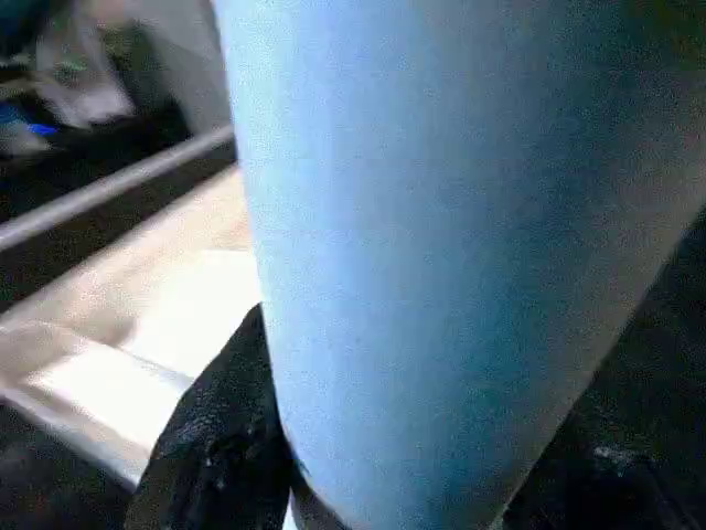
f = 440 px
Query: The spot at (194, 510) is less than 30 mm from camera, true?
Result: No.
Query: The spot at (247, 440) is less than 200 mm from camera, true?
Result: Yes.
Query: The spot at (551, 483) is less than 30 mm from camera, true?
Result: No.
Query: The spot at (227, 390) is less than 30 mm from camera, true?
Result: No.
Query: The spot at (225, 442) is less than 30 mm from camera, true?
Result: No.
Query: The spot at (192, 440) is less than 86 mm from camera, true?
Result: Yes.
